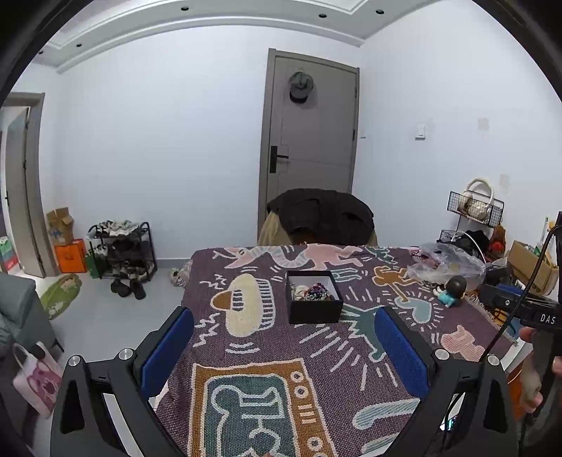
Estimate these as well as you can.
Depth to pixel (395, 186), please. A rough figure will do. 1.4 meters
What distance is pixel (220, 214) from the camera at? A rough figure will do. 1.9 meters
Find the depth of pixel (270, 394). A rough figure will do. 0.3 meters
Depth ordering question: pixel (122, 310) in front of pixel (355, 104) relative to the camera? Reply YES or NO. YES
